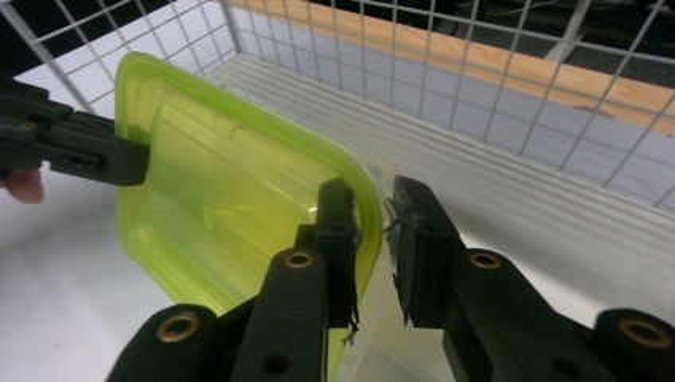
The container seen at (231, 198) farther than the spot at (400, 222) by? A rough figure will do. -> 3 inches
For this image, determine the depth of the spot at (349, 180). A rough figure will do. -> 4 inches
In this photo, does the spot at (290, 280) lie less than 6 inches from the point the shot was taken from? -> yes
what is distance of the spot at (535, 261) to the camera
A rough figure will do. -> 7 inches
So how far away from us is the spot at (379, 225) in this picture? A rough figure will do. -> 4 inches
